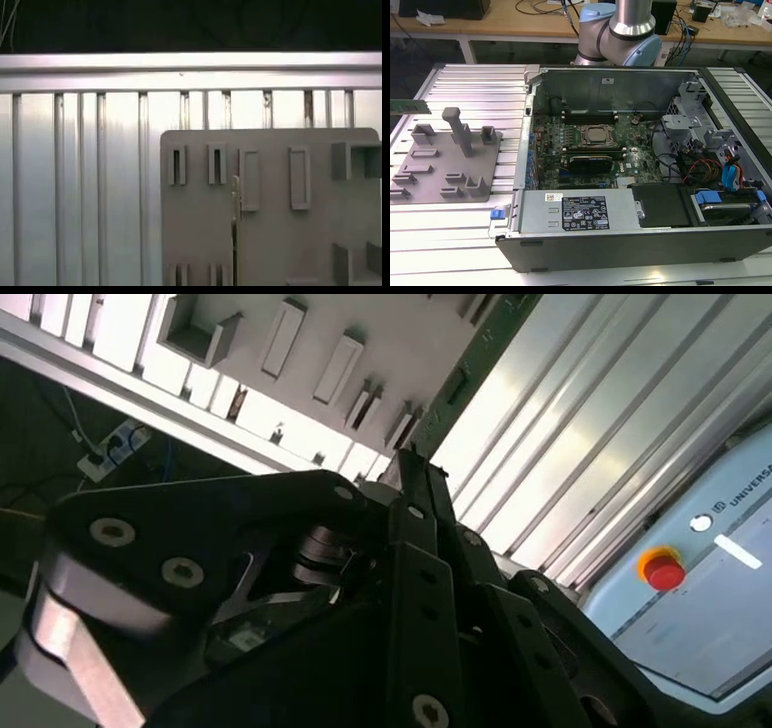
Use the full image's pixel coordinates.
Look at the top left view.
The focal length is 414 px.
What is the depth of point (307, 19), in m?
1.234
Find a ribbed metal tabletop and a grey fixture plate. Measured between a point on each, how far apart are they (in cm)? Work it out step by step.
Ribbed metal tabletop: at (37, 210), depth ~ 38.8 cm
Grey fixture plate: at (286, 261), depth ~ 38.7 cm
Gap across the image ~ 23.9 cm
Depth gap = 38.8 - 38.7 = 0.1 cm
Total distance = sqrt(gap across the image**2 + depth gap**2) = sqrt(23.9**2 + 0.1**2) = 23.9 cm
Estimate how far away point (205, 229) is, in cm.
38.5
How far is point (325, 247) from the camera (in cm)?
38.8
